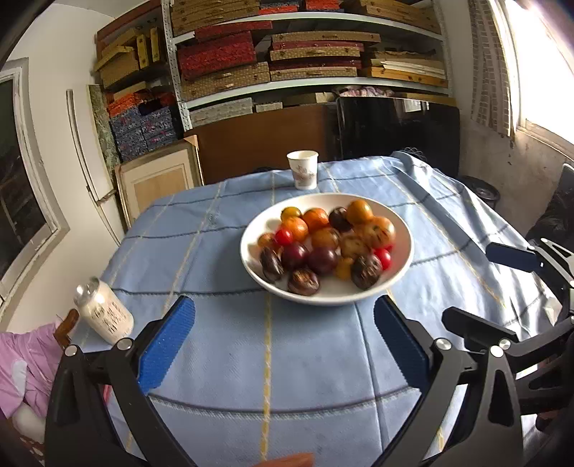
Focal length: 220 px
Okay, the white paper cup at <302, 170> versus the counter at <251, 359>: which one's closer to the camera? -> The counter.
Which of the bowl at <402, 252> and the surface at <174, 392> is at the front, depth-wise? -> The surface at <174, 392>.
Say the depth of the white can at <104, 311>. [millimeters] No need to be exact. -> 206 mm.
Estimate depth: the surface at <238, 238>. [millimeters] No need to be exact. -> 404 mm.
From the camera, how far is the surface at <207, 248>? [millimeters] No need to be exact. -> 392 mm.
